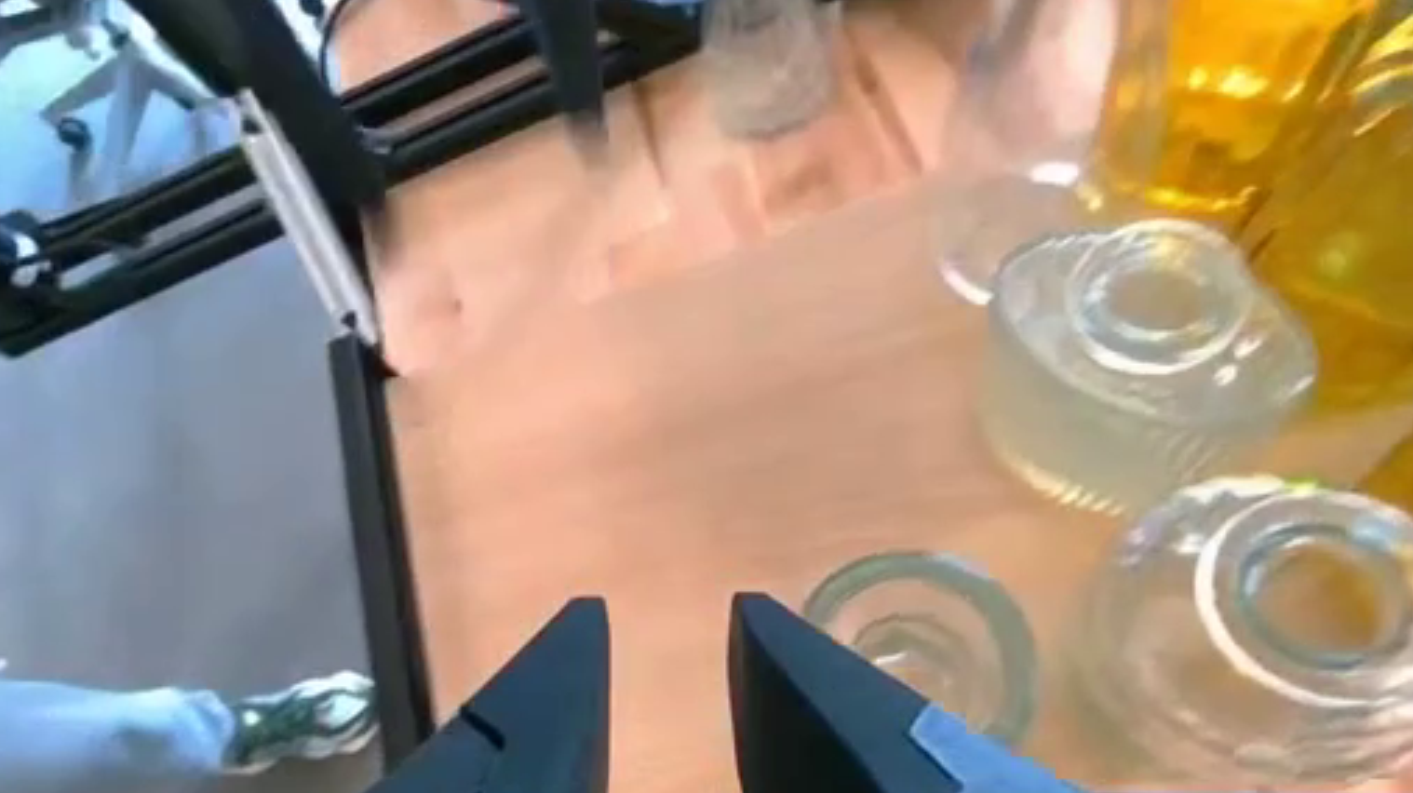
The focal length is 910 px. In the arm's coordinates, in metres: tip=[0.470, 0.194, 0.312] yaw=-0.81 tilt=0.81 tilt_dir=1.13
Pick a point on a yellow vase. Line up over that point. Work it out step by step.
Yellow vase: pixel (1350, 238)
Spot straight below the gripper: (836, 752)
Offset right in the picture ≈ 0.131 m
Offset up in the picture ≈ 0.103 m
Picture right, in the arm's axes = (cos(yaw), sin(yaw)) = (cos(-0.81), sin(-0.81)) = (0.689, -0.724)
Picture up, in the arm's axes = (-sin(yaw), cos(yaw)) = (0.724, 0.689)
Move = offset right × picture right + offset up × picture up = 0.131 × (0.689, -0.724) + 0.103 × (0.724, 0.689) = (0.165, -0.024) m
Goal = tip + move = (0.470, 0.194) + (0.165, -0.024) = (0.635, 0.170) m
Distance to move = √(0.165² + (-0.024)²) = 0.167 m
Already lined up (within 0.02 m)? 0.167 ≥ 0.02, so no
